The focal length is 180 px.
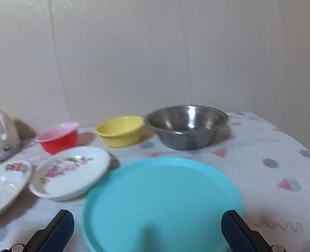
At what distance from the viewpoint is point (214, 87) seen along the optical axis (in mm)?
536

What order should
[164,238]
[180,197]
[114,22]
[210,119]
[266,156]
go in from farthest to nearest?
[114,22]
[210,119]
[266,156]
[180,197]
[164,238]

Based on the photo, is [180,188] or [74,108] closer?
[180,188]

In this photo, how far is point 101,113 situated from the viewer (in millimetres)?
538

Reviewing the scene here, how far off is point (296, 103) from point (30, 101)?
992mm

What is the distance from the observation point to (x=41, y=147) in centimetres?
43.2

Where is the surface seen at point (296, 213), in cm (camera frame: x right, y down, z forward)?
(18.7, 10.2, 15.7)

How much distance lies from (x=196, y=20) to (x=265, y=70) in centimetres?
28.8

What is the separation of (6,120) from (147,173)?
413mm

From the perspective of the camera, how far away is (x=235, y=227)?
0.270 feet

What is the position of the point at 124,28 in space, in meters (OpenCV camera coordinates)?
(-0.084, -0.284, 0.457)

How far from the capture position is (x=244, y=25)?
1.536ft

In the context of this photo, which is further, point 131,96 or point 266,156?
point 131,96

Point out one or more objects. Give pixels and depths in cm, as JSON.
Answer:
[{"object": "teal plate", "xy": [162, 216], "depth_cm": 19.0}, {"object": "rose plate", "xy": [71, 173], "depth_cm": 29.4}]

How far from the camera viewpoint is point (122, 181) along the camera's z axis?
0.858 feet

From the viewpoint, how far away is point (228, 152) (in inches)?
12.41

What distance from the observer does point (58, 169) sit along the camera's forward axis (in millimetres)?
301

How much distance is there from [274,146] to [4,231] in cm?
51.6
